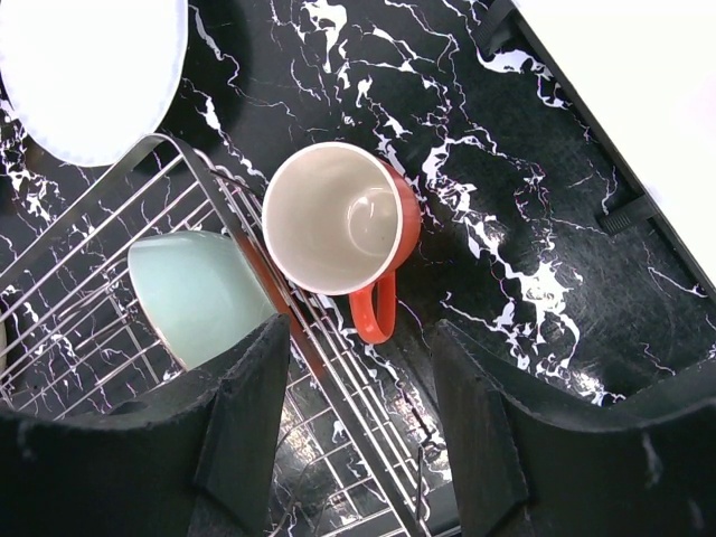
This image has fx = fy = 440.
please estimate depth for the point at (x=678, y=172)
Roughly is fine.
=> about 24 centimeters
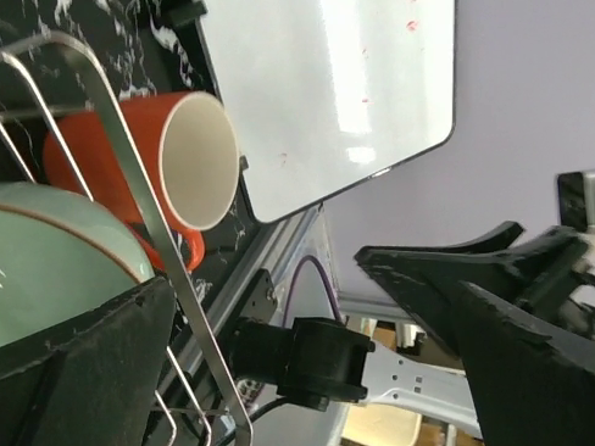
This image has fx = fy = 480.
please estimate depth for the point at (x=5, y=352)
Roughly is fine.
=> about 9 centimeters
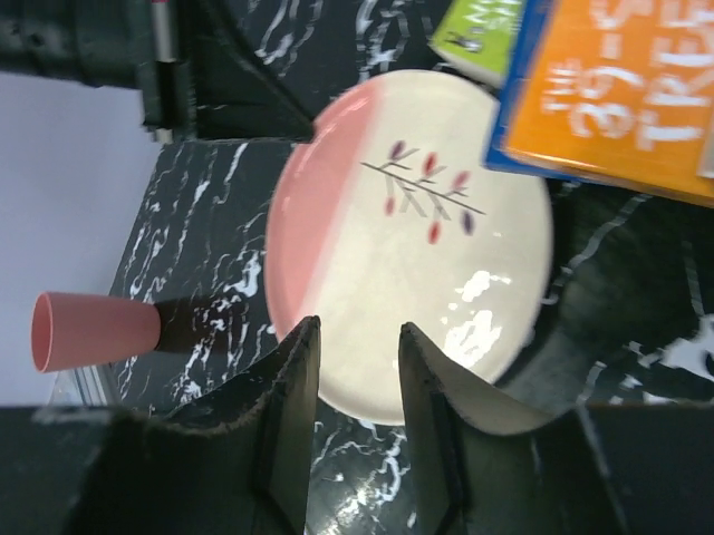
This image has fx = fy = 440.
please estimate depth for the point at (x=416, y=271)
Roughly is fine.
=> about 25 centimeters
